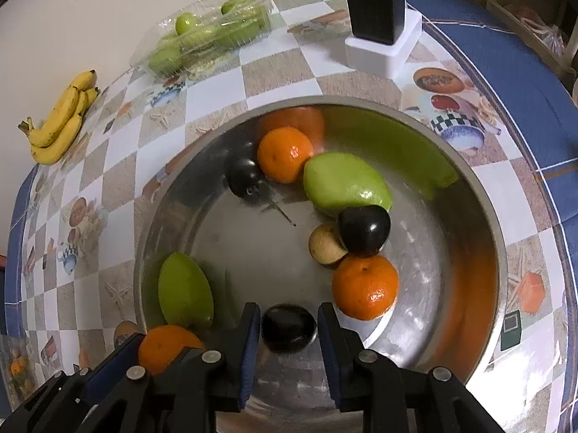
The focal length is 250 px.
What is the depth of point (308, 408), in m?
0.14
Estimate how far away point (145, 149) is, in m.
0.22
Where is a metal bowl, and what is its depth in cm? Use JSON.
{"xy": [444, 246], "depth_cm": 13.3}
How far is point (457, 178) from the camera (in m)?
0.12
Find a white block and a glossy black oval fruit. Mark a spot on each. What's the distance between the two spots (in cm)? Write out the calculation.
White block: pixel (369, 57), depth ≈ 15.8 cm
Glossy black oval fruit: pixel (363, 228), depth ≈ 11.1 cm
Gap across the image ≈ 15.6 cm
Depth gap = 15.8 - 11.1 = 4.7 cm
Straight-line distance = √(gap across the image² + depth gap²) = √(15.6² + 4.7²) = 16.3 cm
